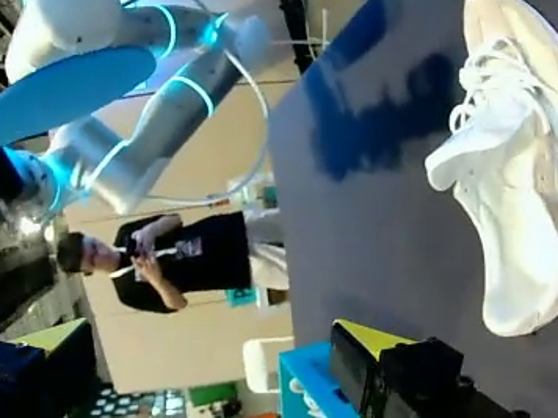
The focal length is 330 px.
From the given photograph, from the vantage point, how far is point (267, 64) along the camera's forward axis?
2.241 m

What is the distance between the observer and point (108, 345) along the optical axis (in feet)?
7.400

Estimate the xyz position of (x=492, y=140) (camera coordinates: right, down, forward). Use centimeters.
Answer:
(11.6, -3.4, 14.7)

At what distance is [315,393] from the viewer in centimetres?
55.2

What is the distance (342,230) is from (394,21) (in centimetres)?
42.1

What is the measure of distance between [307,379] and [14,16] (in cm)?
772.3

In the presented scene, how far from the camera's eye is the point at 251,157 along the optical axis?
2.256 meters

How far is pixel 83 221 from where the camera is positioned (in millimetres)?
2020

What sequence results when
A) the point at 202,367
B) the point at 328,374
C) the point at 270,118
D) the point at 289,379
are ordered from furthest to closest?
the point at 202,367 > the point at 270,118 > the point at 289,379 > the point at 328,374

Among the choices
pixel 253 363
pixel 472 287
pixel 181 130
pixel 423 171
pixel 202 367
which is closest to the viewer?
pixel 472 287

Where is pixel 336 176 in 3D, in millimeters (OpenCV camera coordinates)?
(119, -66, 673)

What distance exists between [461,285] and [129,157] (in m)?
0.491

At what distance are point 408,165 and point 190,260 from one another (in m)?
1.358

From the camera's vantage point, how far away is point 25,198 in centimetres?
30.4

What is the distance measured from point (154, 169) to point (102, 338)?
7.859 ft

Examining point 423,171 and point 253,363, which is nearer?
point 423,171

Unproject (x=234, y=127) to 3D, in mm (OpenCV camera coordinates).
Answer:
(-296, -556, 2202)

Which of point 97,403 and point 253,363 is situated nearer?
point 253,363

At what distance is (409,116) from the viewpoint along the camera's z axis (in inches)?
16.76

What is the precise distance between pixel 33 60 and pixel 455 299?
0.593 meters

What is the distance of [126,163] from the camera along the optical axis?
44.1 cm

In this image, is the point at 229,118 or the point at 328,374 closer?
the point at 328,374

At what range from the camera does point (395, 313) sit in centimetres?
52.0
